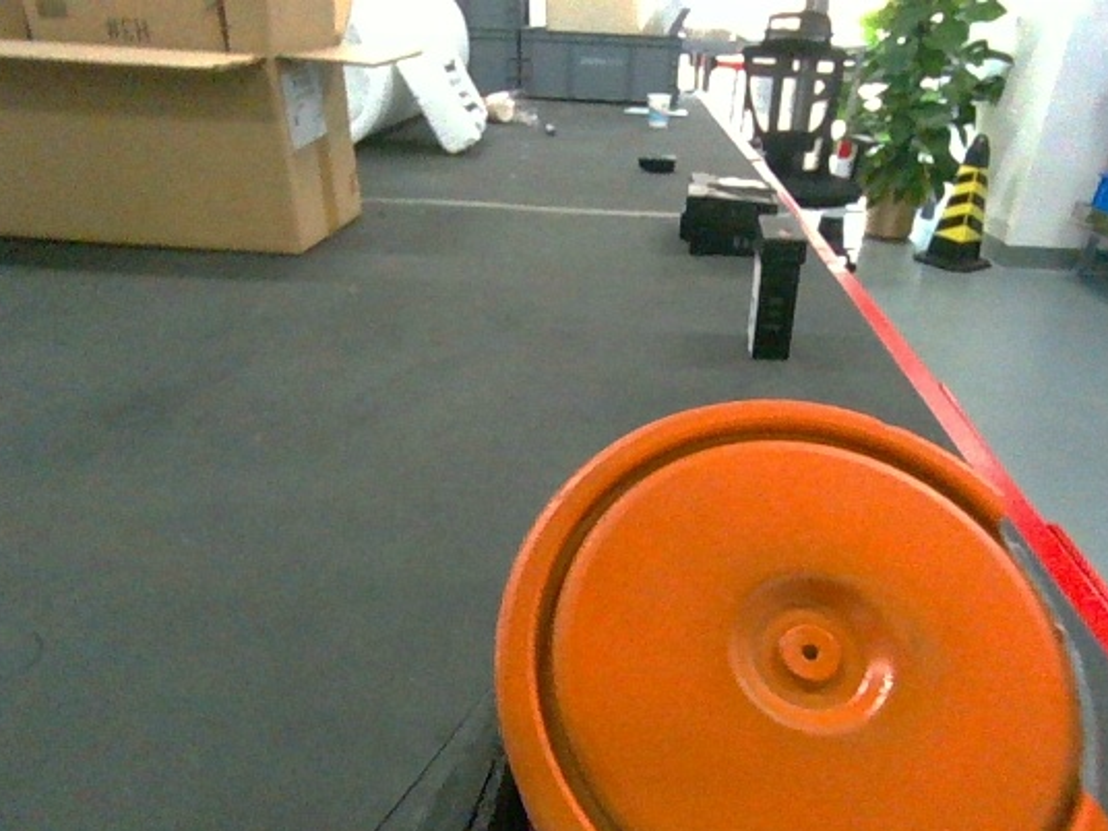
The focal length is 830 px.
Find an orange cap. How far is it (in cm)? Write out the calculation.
Location: (786, 672)
Endpoints: (517, 779), (1060, 642)
Apparent span = sqrt((1060 - 517)**2 + (779 - 642)**2) = 560 px
Physical span ~ 4.4 cm
Depth = focal length * physical span / apparent span = 830 * 4.4 / 560 = 6.5 cm
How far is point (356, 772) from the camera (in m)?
0.416
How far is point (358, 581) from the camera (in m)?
0.547
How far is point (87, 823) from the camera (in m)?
0.384
